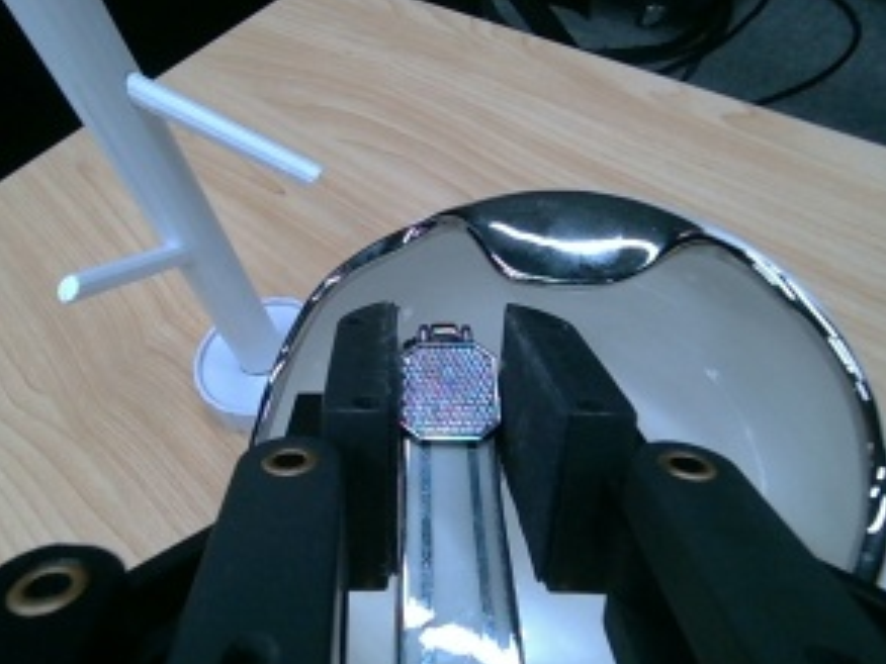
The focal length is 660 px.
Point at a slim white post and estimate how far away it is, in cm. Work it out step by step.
Position in the image: (131, 147)
Edge pixels: (122, 178), (175, 144)
Size in pixels = √((175 − 122)² + (178 − 144)²) = 63 px
Actual size ≈ 1.8 cm
Depth = focal length × actual size / size in pixels = 660 × 1.8 / 63 = 18.9 cm
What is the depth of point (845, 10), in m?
1.346
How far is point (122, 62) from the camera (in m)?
0.167
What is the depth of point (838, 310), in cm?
24.4
